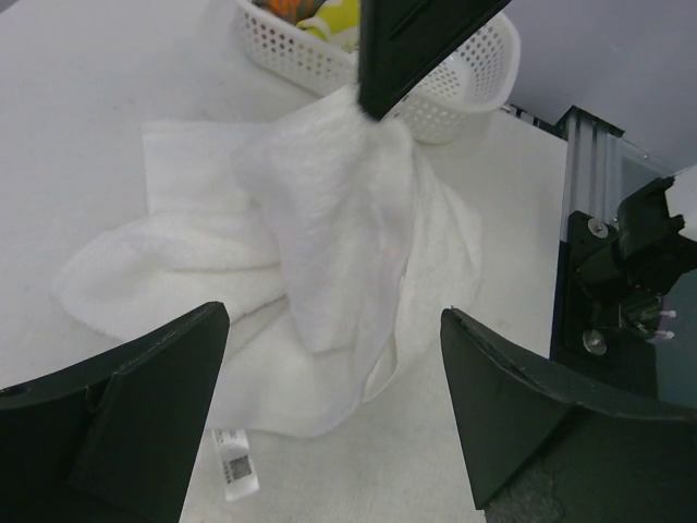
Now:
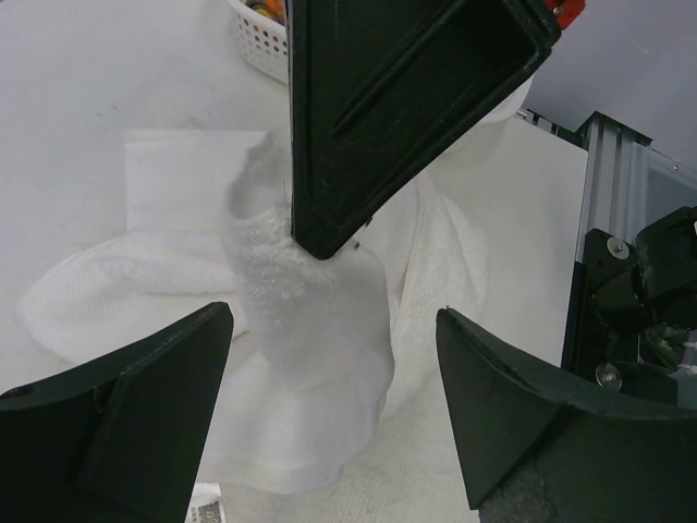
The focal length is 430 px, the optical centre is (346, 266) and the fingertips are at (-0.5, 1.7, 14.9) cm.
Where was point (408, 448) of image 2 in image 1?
[418, 407]
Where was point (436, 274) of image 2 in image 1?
[437, 248]
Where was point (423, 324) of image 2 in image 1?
[426, 293]
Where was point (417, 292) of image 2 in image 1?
[420, 264]
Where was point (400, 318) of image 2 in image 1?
[405, 289]
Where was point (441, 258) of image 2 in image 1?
[441, 234]
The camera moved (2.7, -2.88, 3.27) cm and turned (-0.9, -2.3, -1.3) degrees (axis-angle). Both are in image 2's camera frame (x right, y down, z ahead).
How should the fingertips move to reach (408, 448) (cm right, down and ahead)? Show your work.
In image 1: (418, 407)
Lens distortion: small
With the camera's turn undone = (418, 407) rotated by (0.9, 2.3, 1.3) degrees = (432, 402)
Shift in y = 402 - 448 = -46 px
Pixels from centre = 402 - 266 = 136 px
Depth = (focal length * move down - pixels from centre * move ahead) / shift = (430 * (-2.88) - 136 * 3.27) / (-46) = (-1238.4 - 444.72) / (-46) = -1683.12 / (-46) = 36.6 cm
Right of the camera: about 5.4 cm
Down from the camera: about 15.6 cm
Offset = (right, down, depth) - fingertips = (5.4, 15.6, 36.6) - (-0.5, 1.7, 14.9) = (5.9, 13.9, 21.7) cm
If I closed now, would that point be between the fingertips? no
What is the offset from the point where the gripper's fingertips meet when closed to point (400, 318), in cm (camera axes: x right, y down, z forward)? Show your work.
In image 1: (405, 289)
Lens distortion: small
With the camera's turn undone = (405, 289) rotated by (0.9, 2.3, 1.3) degrees = (422, 284)
Shift in y = 284 - 318 = -34 px
Pixels from centre = 284 - 266 = 18 px
Depth = (focal length * move down - pixels from centre * move ahead) / shift = (430 * (-2.88) - 18 * 3.27) / (-34) = (-1238.4 - 58.86) / (-34) = -1297.26 / (-34) = 38.2 cm
Right of the camera = (x - centre x) * depth / focal length = (400 - 346) * 38.2 / 430 = 4.8 cm
Down from the camera = (y - centre y) * depth / focal length = (318 - 266) * 38.2 / 430 = 4.6 cm
Offset = (right, down, depth) - fingertips = (4.8, 4.6, 38.2) - (-0.5, 1.7, 14.9) = (5.3, 2.9, 23.3) cm
If I closed now, would that point be between the fingertips? no
